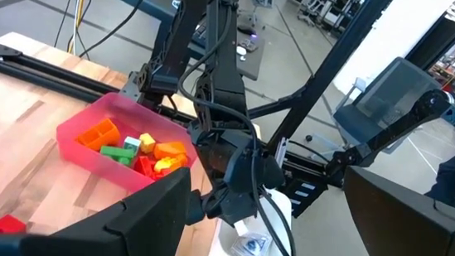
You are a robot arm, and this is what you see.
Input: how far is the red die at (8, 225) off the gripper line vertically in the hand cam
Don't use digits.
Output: Down by twenty centimetres
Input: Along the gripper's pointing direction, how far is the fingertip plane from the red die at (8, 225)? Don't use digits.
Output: Twenty-one centimetres
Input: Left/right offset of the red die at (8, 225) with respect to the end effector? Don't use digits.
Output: Left by thirty-four centimetres
